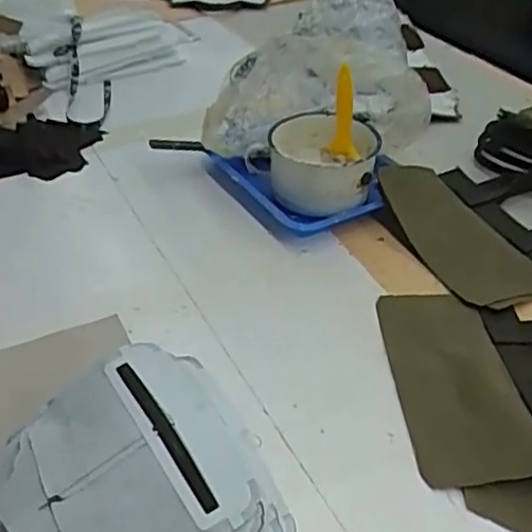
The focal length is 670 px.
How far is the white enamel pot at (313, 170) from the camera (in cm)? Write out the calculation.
Edges: (268, 147), (381, 147)
Real span ≈ 15.6 cm
Apparent span = 381 - 268 = 113 px
Depth = focal length * real span / apparent span = 670 * 15.6 / 113 = 92.5 cm
